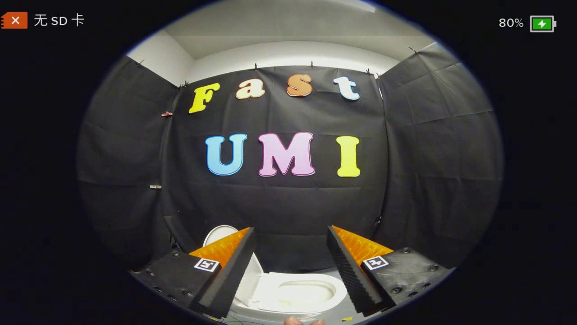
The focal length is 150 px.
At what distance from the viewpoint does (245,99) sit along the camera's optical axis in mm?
1019

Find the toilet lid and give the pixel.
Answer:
(245, 280)

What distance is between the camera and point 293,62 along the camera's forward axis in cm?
103.0

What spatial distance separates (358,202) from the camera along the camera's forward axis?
0.903 meters

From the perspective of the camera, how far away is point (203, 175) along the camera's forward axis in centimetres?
97.4

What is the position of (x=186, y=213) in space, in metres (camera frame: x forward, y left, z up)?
(0.953, 0.942, -0.497)

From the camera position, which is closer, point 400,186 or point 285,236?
point 400,186

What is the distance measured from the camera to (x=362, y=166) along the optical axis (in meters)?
0.910

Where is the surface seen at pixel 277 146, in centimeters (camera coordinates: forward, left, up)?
(96.7, 9.9, 13.8)

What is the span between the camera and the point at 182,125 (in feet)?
3.357

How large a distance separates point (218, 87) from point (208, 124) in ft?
1.496

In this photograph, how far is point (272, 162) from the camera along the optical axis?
96.0 cm

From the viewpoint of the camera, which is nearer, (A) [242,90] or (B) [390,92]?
(B) [390,92]

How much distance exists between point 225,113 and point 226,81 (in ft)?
1.469

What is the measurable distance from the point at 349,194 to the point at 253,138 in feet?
2.627

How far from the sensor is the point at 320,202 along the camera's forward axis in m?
0.922

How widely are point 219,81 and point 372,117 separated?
1429 mm

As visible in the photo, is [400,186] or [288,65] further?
[288,65]
